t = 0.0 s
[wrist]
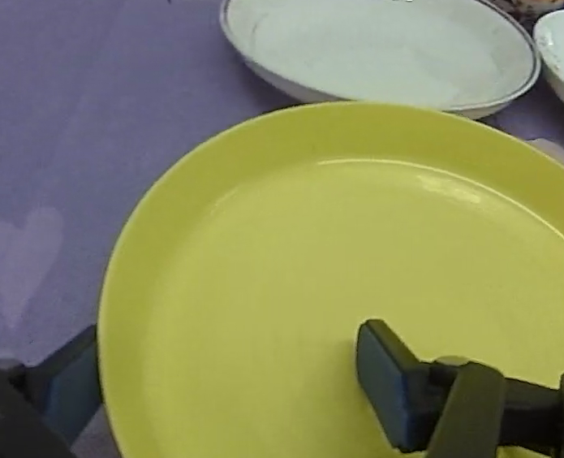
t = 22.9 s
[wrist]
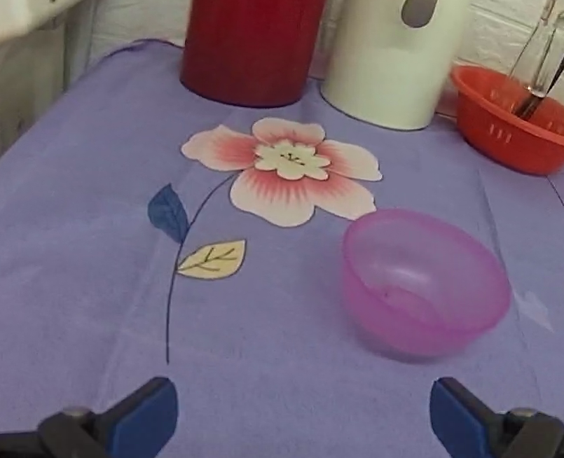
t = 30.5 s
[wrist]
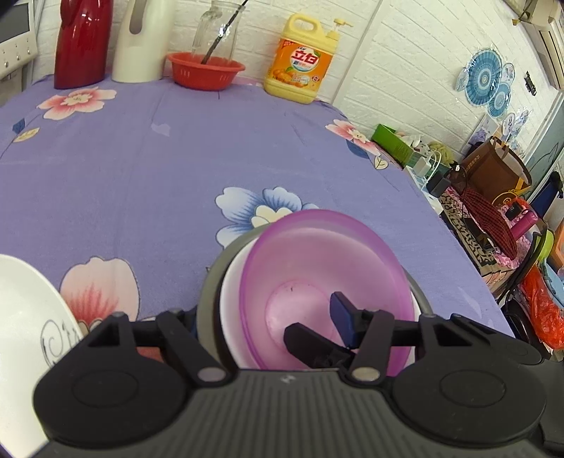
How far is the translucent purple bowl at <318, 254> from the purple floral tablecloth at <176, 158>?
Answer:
approximately 216 millimetres
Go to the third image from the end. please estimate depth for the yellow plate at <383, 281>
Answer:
approximately 184 millimetres
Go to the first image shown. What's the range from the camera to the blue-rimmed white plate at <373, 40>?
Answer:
approximately 341 millimetres
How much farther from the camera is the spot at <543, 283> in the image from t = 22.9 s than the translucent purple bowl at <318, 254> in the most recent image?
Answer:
208 millimetres
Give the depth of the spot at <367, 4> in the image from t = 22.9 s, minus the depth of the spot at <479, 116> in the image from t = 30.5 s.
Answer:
-507 millimetres
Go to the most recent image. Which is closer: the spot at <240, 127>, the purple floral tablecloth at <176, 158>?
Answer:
the purple floral tablecloth at <176, 158>
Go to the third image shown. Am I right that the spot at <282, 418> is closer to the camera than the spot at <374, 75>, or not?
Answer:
yes
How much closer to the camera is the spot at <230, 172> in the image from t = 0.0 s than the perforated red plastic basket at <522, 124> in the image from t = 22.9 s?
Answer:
277 millimetres
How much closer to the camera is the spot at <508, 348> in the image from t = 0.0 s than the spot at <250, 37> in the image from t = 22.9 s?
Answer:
304 millimetres
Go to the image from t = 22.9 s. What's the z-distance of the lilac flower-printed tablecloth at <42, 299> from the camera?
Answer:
approximately 260 millimetres
